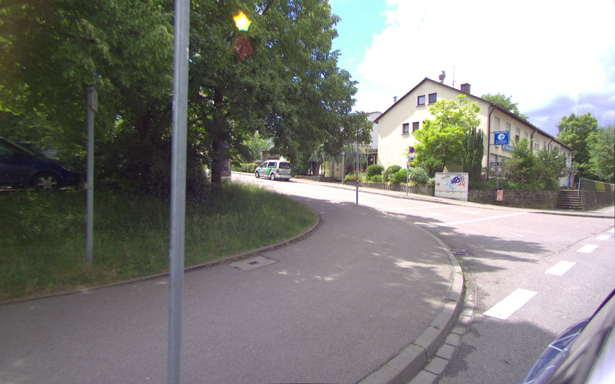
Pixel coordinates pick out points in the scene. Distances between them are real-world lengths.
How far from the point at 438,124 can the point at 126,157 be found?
832 inches

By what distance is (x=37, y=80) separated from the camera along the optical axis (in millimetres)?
4670

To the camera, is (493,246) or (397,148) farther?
(397,148)

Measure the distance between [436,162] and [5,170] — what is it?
2198 centimetres

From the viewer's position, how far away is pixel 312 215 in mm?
9814

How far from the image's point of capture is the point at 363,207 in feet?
43.5

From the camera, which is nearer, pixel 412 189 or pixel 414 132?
pixel 412 189

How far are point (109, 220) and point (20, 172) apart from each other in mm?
3765

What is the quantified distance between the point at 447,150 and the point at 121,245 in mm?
26416

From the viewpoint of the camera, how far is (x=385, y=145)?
3133cm

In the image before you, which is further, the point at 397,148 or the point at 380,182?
the point at 397,148

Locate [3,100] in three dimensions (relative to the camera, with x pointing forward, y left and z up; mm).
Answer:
(8723, 8227, 2329)

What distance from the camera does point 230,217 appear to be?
844 cm

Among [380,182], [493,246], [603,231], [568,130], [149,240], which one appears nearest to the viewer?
[149,240]

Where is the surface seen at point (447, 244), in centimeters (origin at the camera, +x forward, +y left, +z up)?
(790, -359, -134)

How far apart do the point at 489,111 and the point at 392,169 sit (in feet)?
27.6

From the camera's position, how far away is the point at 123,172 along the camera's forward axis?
9007mm

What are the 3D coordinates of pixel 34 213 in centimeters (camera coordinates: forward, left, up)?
(648, 549, -50)

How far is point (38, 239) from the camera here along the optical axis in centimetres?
578

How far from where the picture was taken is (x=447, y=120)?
2348cm

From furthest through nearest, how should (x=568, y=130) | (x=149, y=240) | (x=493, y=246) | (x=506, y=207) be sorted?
(x=568, y=130)
(x=506, y=207)
(x=493, y=246)
(x=149, y=240)

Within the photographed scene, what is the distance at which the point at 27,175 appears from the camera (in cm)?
853

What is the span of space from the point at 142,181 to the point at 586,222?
17.5 metres
